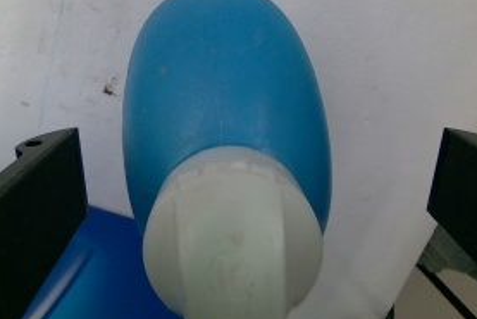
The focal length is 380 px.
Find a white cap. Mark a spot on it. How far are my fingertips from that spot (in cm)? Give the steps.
Where the fingertips would meet: pixel (255, 159), depth ≈ 11.4 cm
White cap: pixel (233, 240), depth ≈ 4.9 cm
Ahead = object depth - fingertip depth = 4.9 - 11.4 = -6.5 cm
Right of the fingertips ≈ -0.8 cm
Down from the fingertips ≈ 0.6 cm
Total distance = sqrt(ahead^2 + right^2 + down^2) = sqrt((-6.5)^2 + (-0.8)^2 + 0.6^2) = 6.6 cm
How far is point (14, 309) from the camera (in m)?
0.072
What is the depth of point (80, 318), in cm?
18.0
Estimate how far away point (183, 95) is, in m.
0.082
